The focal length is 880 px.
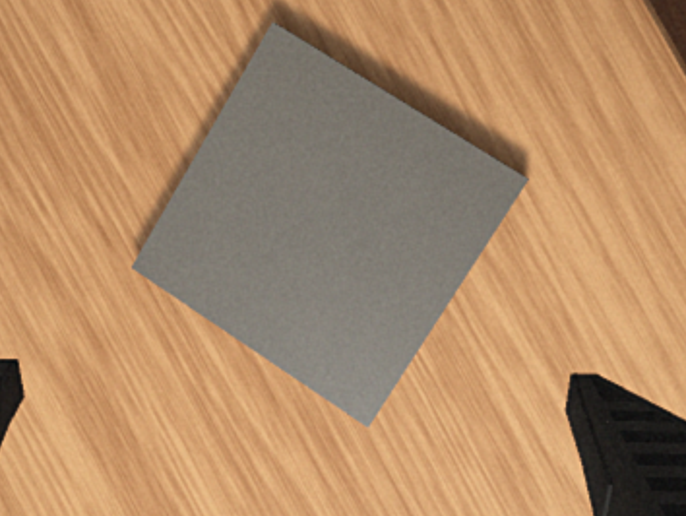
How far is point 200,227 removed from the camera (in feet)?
0.935

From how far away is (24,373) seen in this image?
0.310m

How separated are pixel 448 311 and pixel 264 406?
6.9 centimetres

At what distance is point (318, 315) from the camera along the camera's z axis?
0.282 metres

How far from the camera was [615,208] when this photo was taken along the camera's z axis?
0.267 metres

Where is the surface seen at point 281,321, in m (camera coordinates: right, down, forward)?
(-0.020, 0.020, 0.284)

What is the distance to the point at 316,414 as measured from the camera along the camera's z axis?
0.293 m

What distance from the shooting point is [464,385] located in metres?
0.283

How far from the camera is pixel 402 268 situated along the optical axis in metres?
0.275

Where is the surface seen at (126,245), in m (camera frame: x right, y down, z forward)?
(-0.073, -0.004, 0.297)

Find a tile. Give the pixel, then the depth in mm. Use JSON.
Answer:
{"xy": [326, 224], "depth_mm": 277}

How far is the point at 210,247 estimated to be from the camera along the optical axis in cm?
28.5
